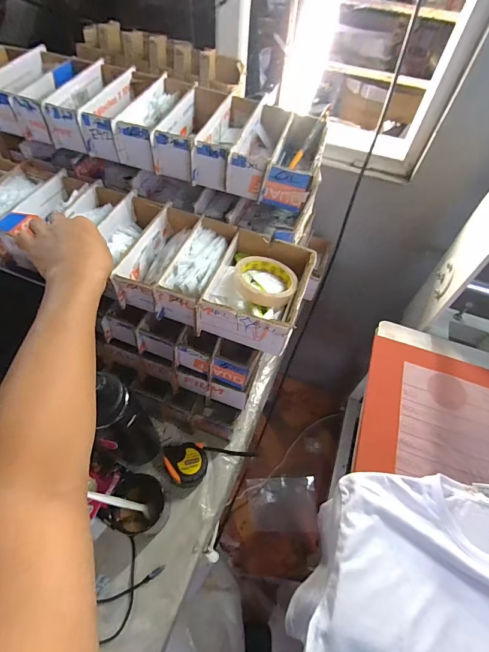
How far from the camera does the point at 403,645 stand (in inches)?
16.24

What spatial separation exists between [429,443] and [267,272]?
378 mm

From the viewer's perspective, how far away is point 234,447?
2.190 ft

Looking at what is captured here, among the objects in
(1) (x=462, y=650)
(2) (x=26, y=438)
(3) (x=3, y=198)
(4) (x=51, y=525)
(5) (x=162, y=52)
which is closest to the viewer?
(4) (x=51, y=525)

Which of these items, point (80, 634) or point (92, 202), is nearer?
point (80, 634)

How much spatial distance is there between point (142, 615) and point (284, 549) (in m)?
0.941

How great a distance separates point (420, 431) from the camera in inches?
22.25

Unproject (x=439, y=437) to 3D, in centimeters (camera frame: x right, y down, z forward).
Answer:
(31.8, 18.1, 56.4)

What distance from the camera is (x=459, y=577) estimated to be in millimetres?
449

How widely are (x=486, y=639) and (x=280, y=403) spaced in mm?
1169

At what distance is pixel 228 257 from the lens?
528mm

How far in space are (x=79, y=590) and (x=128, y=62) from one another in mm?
876

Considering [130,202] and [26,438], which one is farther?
[130,202]

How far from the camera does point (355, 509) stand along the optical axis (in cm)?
48.7

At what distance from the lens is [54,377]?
308mm

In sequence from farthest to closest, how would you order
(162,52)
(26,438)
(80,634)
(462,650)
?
(162,52) → (462,650) → (26,438) → (80,634)

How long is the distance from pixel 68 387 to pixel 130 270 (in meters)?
0.240

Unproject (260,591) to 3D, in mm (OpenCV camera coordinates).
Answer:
(54, 906, 1181)

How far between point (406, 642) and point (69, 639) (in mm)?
424

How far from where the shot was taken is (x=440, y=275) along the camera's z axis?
721 mm

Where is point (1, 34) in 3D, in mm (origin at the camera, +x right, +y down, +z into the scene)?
(-766, -919, 1089)

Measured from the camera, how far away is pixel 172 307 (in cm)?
49.0

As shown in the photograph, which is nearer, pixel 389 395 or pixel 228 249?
pixel 228 249
